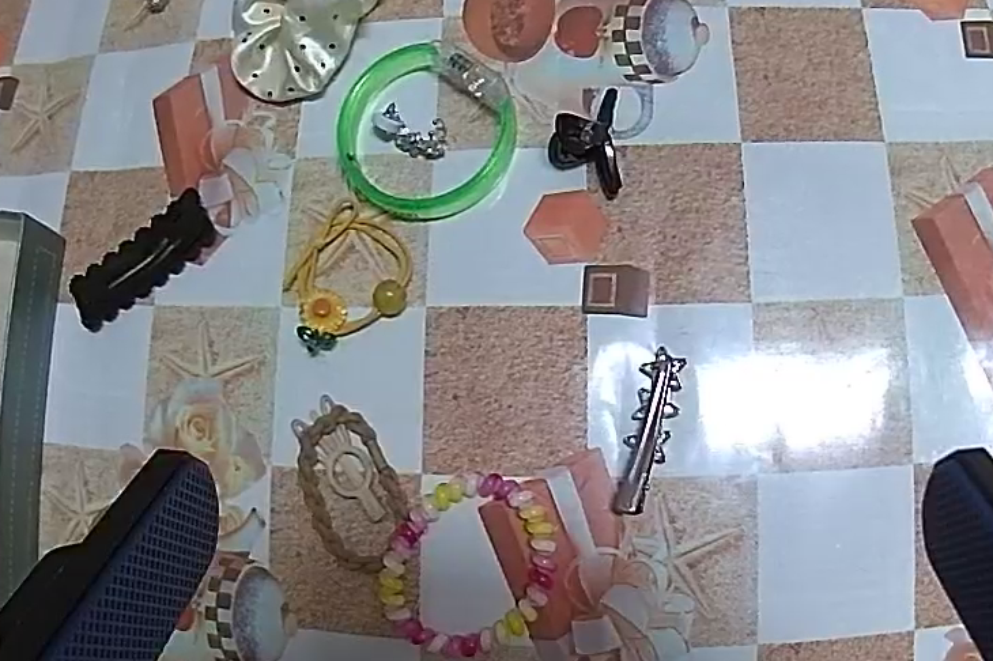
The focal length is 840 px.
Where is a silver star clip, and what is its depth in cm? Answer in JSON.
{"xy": [652, 430], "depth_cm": 30.7}
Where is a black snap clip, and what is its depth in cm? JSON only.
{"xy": [142, 260], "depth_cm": 34.1}
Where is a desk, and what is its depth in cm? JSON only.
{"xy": [863, 165], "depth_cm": 33.2}
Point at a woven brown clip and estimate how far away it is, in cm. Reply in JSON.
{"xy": [348, 498], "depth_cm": 30.7}
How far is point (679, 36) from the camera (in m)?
0.356
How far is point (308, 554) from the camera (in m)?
0.302
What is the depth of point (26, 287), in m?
0.318
